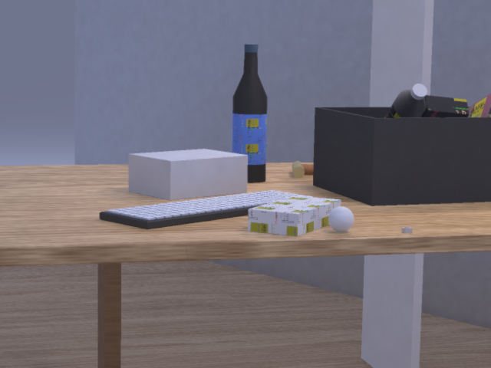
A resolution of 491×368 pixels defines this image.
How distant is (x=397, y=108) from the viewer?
7.747ft

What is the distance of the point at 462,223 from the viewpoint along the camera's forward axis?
81.61 inches

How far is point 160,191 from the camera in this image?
2.299m

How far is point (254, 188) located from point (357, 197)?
10.23 inches

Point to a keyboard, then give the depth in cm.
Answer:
(192, 210), 205.4 cm

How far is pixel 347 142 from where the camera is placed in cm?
235.7

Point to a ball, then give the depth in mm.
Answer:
(341, 219), 1939 mm

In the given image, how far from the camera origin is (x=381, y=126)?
88.17 inches

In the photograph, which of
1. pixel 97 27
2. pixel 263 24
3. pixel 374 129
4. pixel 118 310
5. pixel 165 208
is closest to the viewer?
pixel 165 208

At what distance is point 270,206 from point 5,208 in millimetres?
508

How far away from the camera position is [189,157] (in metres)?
2.329

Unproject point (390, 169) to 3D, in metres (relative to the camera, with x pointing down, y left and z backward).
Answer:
(-0.027, -0.280, -2.258)

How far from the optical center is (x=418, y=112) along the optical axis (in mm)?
2349

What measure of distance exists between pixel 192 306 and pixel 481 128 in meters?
3.200

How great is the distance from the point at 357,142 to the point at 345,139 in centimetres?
6.0

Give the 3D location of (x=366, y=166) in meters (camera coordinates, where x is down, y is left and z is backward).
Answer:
(-0.034, -0.235, -2.274)

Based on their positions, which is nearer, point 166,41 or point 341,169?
point 341,169

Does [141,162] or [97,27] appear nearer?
[141,162]

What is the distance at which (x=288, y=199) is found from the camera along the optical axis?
2.058 m
